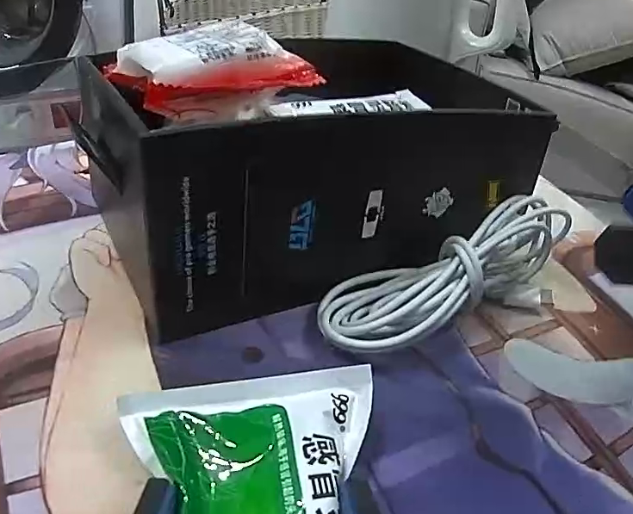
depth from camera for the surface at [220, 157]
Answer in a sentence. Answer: I'd estimate 5.7in.
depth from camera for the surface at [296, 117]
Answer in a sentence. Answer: I'd estimate 5.9in.
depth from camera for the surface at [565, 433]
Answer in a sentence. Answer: I'd estimate 6.2in.
